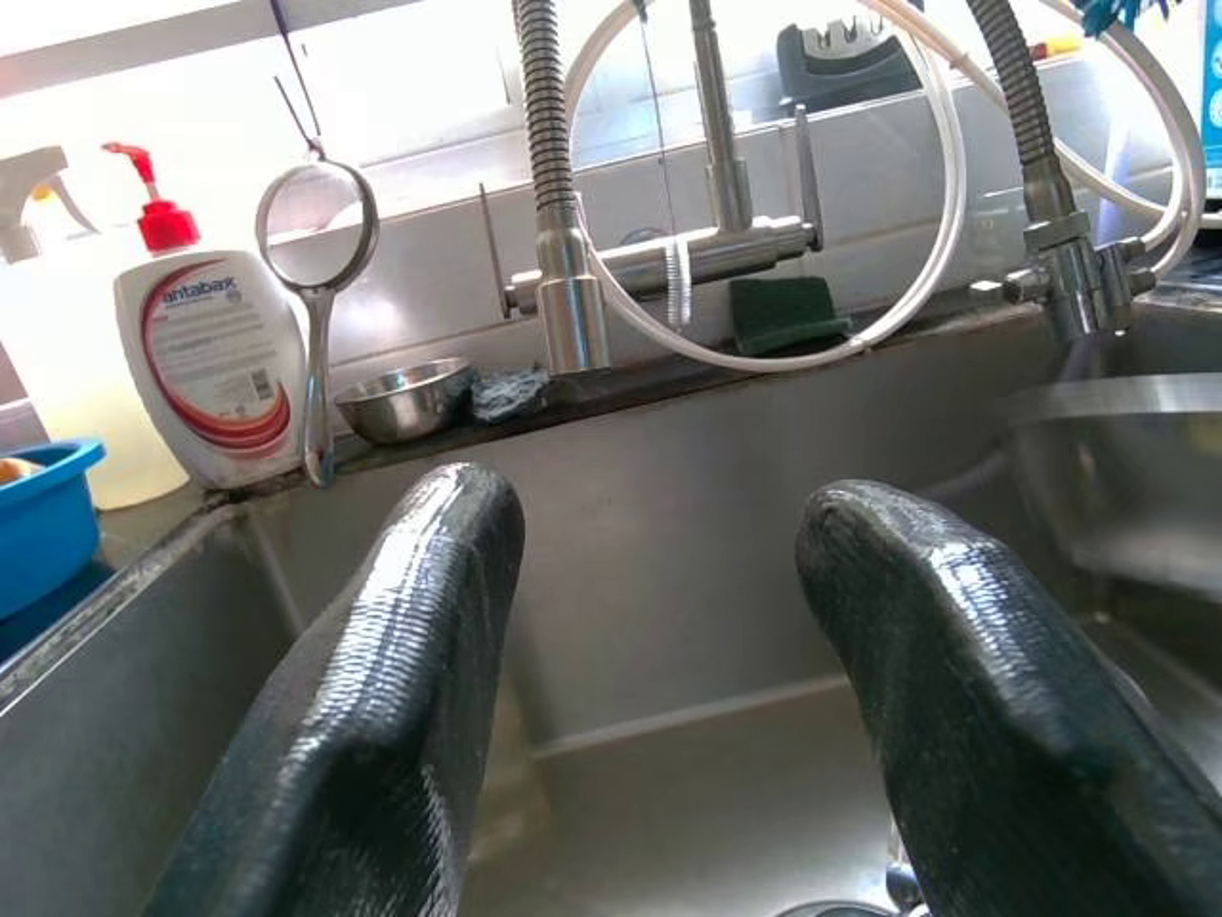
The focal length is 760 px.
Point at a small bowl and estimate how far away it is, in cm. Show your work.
Pixel: (413, 402)
Edges: (348, 423), (472, 382)
Size in pixels = sqrt((472 - 348)^2 + (423 - 382)^2) = 131 px
Real size ≈ 7.6 cm
Depth = focal length * real size / size in pixels = 760 * 7.6 / 131 = 44.1 cm
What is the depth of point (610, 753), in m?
0.495
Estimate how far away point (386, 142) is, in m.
0.529
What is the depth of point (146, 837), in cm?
30.2
